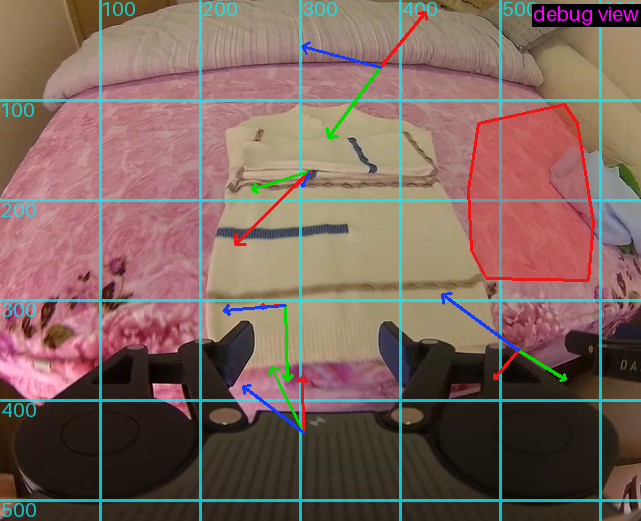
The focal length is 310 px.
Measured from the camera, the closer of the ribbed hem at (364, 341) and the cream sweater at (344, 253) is the ribbed hem.
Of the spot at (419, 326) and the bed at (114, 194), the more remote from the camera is the bed at (114, 194).
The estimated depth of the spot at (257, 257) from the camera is 18.7in.
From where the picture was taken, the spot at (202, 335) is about 16.3in away.
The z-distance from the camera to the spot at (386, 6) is 36.3in.
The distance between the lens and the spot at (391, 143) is 25.1in.
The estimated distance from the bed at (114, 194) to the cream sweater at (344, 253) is 19.6in.
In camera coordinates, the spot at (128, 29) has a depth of 30.6in.
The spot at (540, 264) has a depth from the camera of 20.0in.
